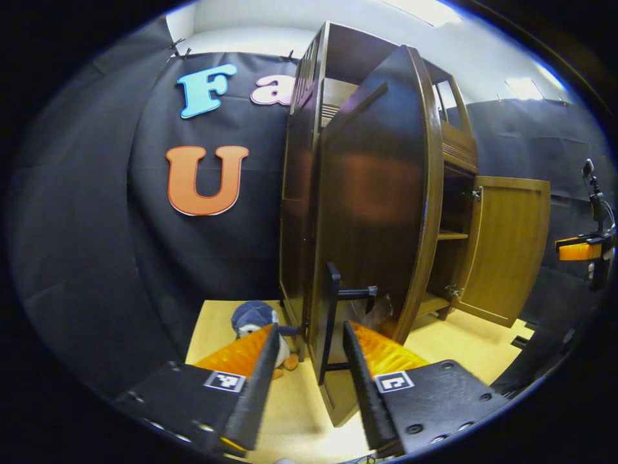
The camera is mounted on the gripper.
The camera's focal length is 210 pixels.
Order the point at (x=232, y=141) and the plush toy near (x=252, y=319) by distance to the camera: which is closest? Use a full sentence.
Of the point at (x=232, y=141) and the plush toy near (x=252, y=319), the camera is closer to the plush toy near (x=252, y=319).
